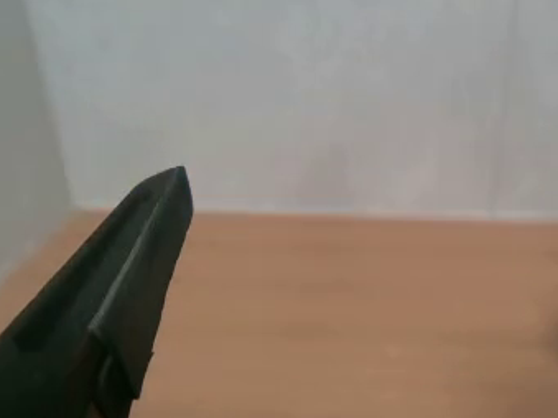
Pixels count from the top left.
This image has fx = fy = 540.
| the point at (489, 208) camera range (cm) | 96.3 |
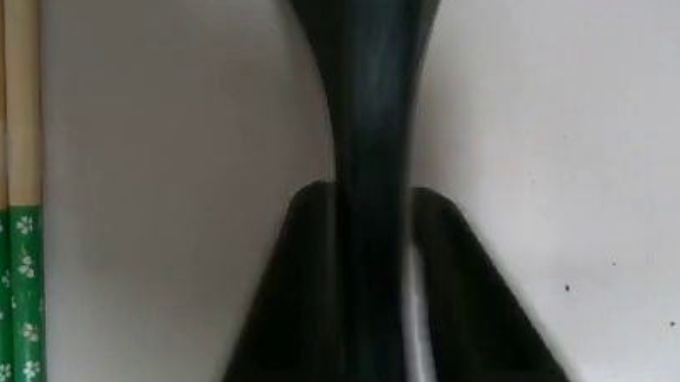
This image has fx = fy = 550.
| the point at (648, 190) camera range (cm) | 17.2 |
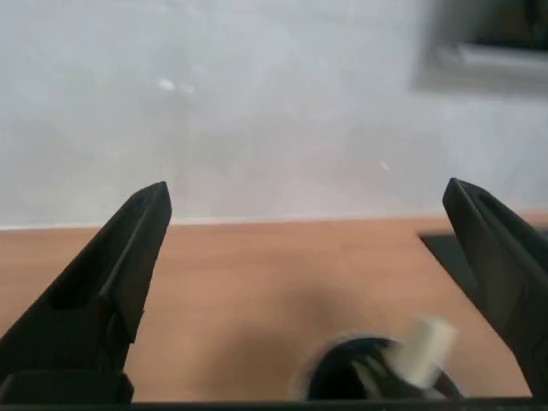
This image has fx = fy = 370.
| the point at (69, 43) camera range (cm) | 56.3 |
